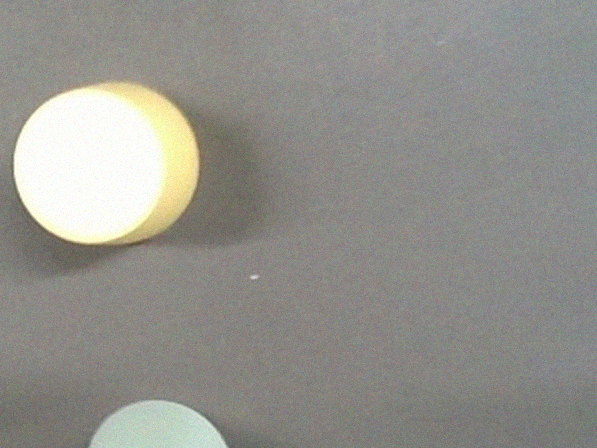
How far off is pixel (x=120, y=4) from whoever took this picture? 14.1 in
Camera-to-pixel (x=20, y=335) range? 14.3 in
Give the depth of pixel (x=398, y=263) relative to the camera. 15.2 in
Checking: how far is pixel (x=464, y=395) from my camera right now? 15.7 in
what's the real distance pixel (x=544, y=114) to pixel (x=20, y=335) 10.8 in
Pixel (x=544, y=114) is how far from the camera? 15.4 in
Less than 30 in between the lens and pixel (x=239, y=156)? yes
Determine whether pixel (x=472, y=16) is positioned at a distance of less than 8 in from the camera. no
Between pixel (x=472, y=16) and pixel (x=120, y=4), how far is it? 6.4 in
